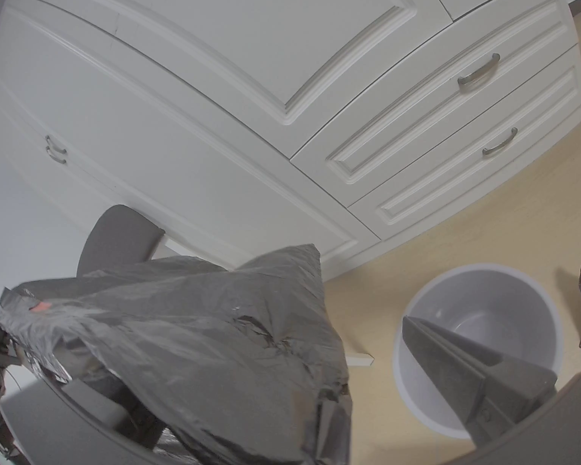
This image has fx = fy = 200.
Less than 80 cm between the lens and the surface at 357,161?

yes

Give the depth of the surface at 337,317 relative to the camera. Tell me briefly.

63.5 cm from the camera.

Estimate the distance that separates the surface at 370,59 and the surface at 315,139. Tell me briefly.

~16.7 cm

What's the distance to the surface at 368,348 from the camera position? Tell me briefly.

About 49.0 cm.

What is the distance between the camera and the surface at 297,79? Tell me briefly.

Around 26.4 cm.

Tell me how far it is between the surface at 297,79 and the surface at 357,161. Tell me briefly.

Somewhere around 19.0 cm.

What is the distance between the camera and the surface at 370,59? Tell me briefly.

Looks like 22.4 cm.

